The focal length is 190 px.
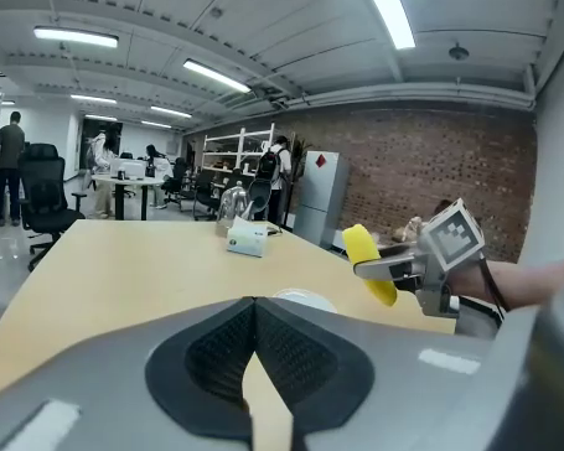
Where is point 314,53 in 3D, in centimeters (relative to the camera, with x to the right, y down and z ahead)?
(54.2, -233.5, 199.7)

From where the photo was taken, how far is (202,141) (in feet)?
14.813

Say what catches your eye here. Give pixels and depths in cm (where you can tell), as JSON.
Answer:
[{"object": "cob", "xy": [358, 242], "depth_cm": 31.7}, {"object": "plate", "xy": [305, 299]}]

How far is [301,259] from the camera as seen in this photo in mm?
702

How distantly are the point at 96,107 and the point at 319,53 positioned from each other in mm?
5889

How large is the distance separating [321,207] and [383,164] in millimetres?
1140

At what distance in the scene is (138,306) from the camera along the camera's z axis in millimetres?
285

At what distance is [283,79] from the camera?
2768mm

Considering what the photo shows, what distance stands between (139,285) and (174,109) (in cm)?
532.9

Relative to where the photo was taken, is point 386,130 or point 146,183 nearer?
point 146,183

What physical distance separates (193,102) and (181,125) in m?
0.781

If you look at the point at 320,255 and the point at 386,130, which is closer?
the point at 320,255

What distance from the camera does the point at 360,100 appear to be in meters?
2.512

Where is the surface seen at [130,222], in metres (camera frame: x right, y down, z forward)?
(-0.629, -0.002, 0.629)

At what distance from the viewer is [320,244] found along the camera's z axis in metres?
2.767

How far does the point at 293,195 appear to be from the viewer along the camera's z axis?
11.498 feet

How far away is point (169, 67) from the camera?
2.315 m

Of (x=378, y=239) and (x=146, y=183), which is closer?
(x=146, y=183)
